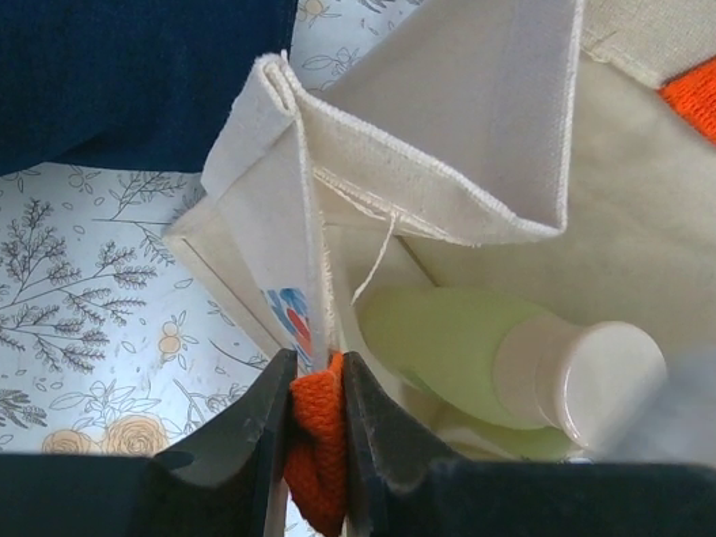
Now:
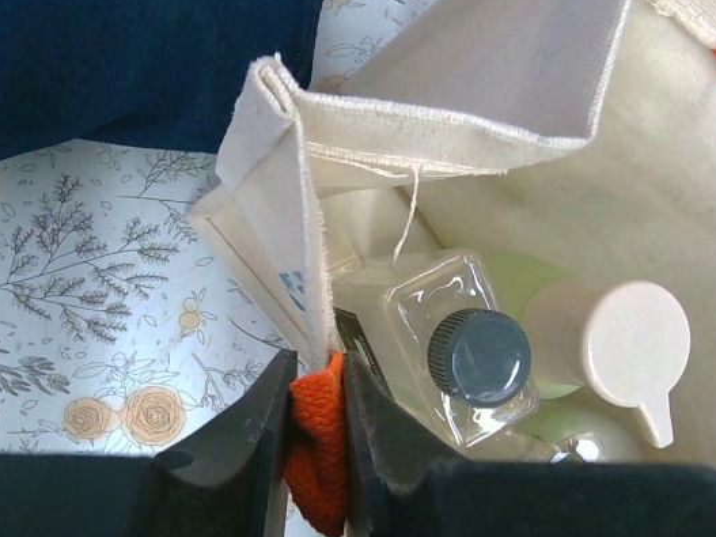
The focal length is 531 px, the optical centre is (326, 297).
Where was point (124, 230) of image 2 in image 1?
[98, 254]
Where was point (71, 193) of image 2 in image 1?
[41, 218]
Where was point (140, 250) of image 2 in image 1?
[116, 275]
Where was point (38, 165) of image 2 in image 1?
[6, 190]
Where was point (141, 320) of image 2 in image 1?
[120, 346]
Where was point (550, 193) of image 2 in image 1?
hidden
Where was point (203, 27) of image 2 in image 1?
[171, 45]
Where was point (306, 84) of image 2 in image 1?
hidden
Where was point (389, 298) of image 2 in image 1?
moved
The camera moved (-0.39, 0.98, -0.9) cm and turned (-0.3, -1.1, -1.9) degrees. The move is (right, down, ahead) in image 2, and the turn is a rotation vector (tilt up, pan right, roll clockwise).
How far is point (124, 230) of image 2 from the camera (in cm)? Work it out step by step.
Same point in image 1: (98, 254)
Lens distortion: small
Without the rotation = (98, 254) rotated by (0.3, 1.1, 1.9) degrees = (111, 244)
Disparity in y = 244 - 230 = 14 px
Pixels from centre = 244 - 297 = -53 px
Depth = (focal length * move down - pixels from centre * move ahead) / disparity = (531 * 0.98 - (-53) * (-0.9)) / 14 = (520.38 - 47.7) / 14 = 472.68 / 14 = 33.8 cm
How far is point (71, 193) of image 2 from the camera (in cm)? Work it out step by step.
Same point in image 1: (41, 218)
Lens distortion: small
Without the rotation = (41, 218) rotated by (0.3, 1.1, 1.9) degrees = (57, 207)
Disparity in x = 57 - 71 = -14 px
Pixels from centre = 57 - 326 = -269 px
Depth = (focal length * move right - pixels from centre * move ahead) / disparity = (531 * (-0.39) - (-269) * (-0.9)) / (-14) = (-207.09 - 242.1) / (-14) = -449.19 / (-14) = 32.1 cm
